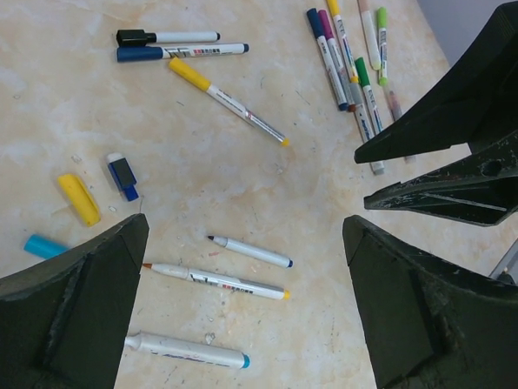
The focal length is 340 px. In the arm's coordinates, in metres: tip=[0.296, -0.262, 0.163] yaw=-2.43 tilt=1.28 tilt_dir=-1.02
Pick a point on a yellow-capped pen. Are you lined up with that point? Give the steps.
Yellow-capped pen: at (176, 64)
Going straight down, the gripper lands at: (166, 262)
Gap right in the picture ≈ -0.009 m (measured in the arm's xy plane; from this camera angle, the point appears right of the landing spot)
Gap up in the picture ≈ 0.178 m
Picture right, in the arm's axes = (cos(yaw), sin(yaw)) = (cos(-2.43), sin(-2.43)) = (-0.757, -0.653)
Picture up, in the arm's axes = (-sin(yaw), cos(yaw)) = (0.653, -0.757)
Move = gap right · picture right + gap up · picture up = -0.009 · (-0.757, -0.653) + 0.178 · (0.653, -0.757) = (0.123, -0.129) m
Goal = tip + move = (0.296, -0.262) + (0.123, -0.129) = (0.419, -0.391) m
Length of the move = √(0.123² + (-0.129)²) = 0.178 m
Lined up (within 0.02 m)? 0.178 ≥ 0.02, so no
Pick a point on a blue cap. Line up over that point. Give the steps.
Blue cap: at (127, 54)
Going straight down, the gripper lands at: (166, 262)
Gap right in the picture ≈ -0.054 m
Gap up in the picture ≈ 0.172 m
Picture right, in the arm's axes = (cos(yaw), sin(yaw)) = (cos(-2.43), sin(-2.43)) = (-0.757, -0.653)
Picture up, in the arm's axes = (-sin(yaw), cos(yaw)) = (0.653, -0.757)
Move = gap right · picture right + gap up · picture up = -0.054 · (-0.757, -0.653) + 0.172 · (0.653, -0.757) = (0.153, -0.095) m
Goal = tip + move = (0.296, -0.262) + (0.153, -0.095) = (0.449, -0.357) m
Length of the move = √(0.153² + (-0.095)²) = 0.180 m
Lined up before the move (within 0.02 m)? 0.180 ≥ 0.02, so no
